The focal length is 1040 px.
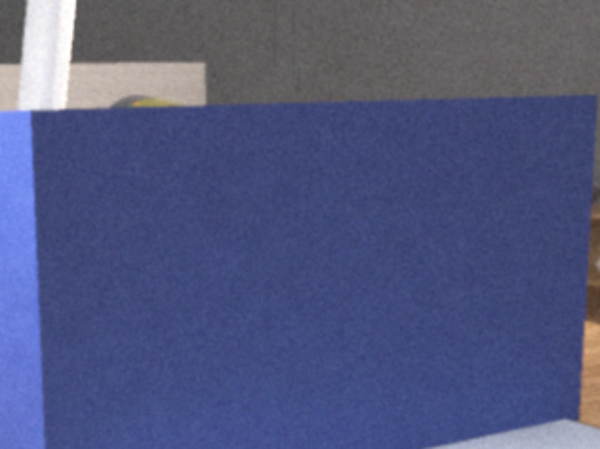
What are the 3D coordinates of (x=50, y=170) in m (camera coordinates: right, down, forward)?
(-0.122, -0.028, 0.503)

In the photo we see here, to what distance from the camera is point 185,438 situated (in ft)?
1.848

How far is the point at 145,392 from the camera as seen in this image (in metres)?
0.546

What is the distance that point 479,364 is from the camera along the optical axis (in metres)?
0.694

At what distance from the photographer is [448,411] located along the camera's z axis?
0.682 m

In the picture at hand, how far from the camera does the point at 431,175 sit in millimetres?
655

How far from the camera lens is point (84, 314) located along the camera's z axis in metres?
0.520

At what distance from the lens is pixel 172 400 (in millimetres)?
556

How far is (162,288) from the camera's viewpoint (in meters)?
0.547

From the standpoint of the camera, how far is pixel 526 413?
725 mm
